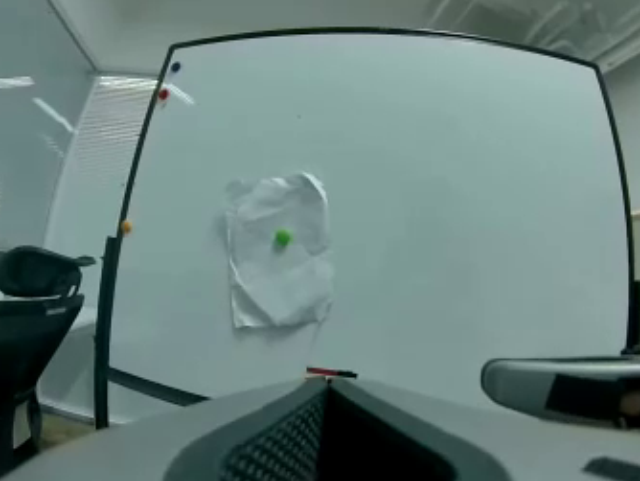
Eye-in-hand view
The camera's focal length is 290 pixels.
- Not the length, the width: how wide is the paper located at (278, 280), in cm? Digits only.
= 20.1
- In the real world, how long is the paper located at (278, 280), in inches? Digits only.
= 11.6
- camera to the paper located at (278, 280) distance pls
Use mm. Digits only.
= 544
